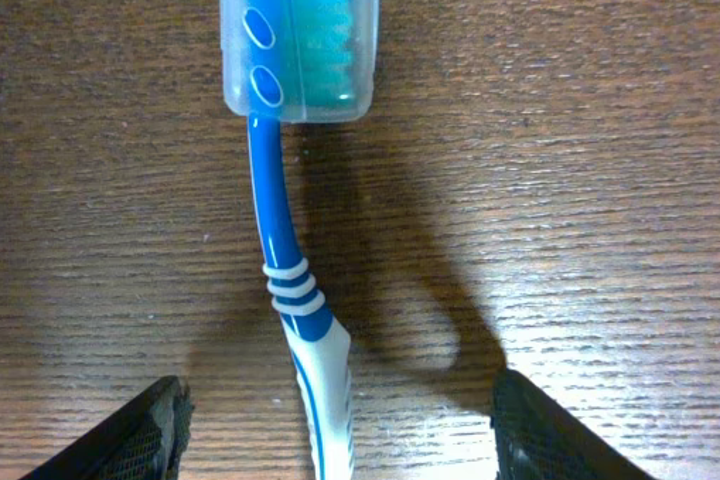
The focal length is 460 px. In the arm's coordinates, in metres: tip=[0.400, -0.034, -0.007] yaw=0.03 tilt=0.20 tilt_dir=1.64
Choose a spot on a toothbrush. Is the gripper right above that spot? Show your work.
Toothbrush: at (290, 283)
Going straight down, the gripper lands at: (320, 402)
Gap right in the image ≈ -0.005 m
Gap up in the image ≈ 0.028 m
Image right, in the arm's axes = (cos(yaw), sin(yaw)) = (cos(0.03), sin(0.03)) = (1.000, 0.030)
Image up, in the arm's axes = (-sin(yaw), cos(yaw)) = (-0.030, 1.000)
Move = gap right × image right + gap up × image up = -0.005 × (1.000, 0.030) + 0.028 × (-0.030, 1.000) = (-0.006, 0.028) m
Target = tip + move = (0.400, -0.034) + (-0.006, 0.028) = (0.394, -0.006) m
Length of the move = √((-0.006)² + 0.028²) = 0.029 m
Lined up (within 0.02 m)? 0.029 ≥ 0.02, so no
